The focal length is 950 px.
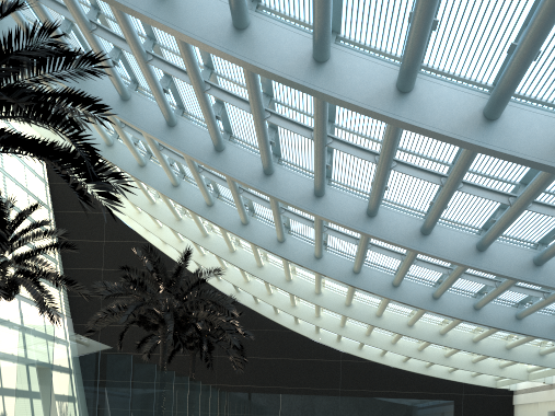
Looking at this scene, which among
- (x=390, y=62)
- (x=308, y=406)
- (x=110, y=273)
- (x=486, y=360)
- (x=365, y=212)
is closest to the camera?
(x=390, y=62)

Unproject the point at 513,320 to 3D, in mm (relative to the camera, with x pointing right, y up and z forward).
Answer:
(5385, -2578, 22066)

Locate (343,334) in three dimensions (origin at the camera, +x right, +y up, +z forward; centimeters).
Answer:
(236, -453, 3425)

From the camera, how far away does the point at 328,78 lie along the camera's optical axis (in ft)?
35.1

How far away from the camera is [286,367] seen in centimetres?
4059

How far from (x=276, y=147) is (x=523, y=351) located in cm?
1445

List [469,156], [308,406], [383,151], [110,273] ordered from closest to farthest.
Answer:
[469,156], [383,151], [308,406], [110,273]

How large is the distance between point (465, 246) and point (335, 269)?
6451 mm

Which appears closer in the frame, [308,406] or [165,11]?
[165,11]

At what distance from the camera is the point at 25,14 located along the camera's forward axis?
17.6 metres

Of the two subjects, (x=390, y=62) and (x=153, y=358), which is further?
(x=153, y=358)

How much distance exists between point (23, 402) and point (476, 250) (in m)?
8.21

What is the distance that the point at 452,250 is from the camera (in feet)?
53.7

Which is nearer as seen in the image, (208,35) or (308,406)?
(208,35)

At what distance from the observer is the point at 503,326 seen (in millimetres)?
22042

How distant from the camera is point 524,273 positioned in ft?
53.2

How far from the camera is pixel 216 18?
429 inches

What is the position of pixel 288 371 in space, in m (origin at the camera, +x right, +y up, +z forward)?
(0.49, -6.98, 40.56)

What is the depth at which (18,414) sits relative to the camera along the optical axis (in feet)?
37.4

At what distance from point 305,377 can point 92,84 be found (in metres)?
25.4

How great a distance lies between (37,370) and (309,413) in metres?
27.7

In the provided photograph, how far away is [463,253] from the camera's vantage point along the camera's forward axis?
16.3m

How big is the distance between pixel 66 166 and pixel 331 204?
561 cm
